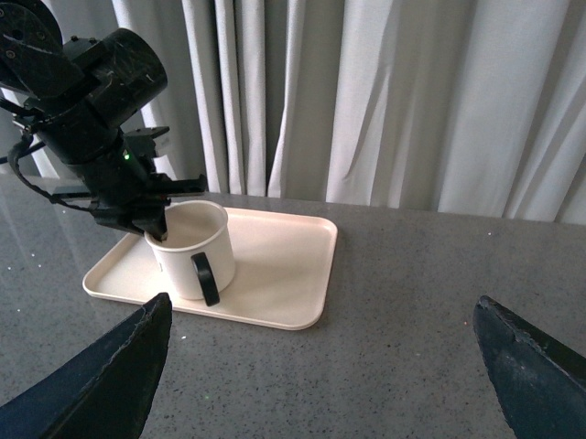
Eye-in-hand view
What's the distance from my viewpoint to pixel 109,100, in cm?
28.6 centimeters
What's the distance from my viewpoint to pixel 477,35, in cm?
46.8 centimeters
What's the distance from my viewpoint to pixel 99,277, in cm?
47.7 centimeters
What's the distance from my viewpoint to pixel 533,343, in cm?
7.8 centimeters
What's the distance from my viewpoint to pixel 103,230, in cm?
58.1 centimeters
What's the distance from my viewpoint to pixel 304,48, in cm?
51.7 centimeters
